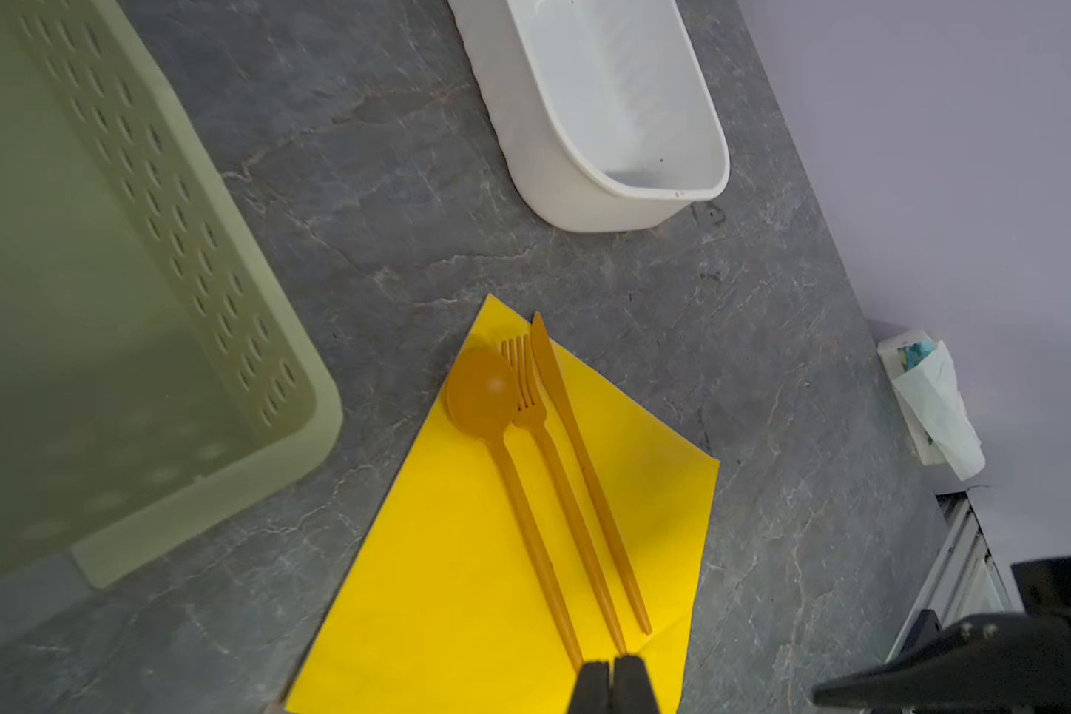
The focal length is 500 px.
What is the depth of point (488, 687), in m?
0.23
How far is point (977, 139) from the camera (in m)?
0.54
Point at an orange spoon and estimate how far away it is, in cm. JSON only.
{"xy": [481, 389], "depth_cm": 24.9}
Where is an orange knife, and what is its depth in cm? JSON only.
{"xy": [544, 359], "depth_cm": 29.7}
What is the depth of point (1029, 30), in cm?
49.1
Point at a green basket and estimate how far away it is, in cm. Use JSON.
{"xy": [111, 389], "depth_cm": 18.0}
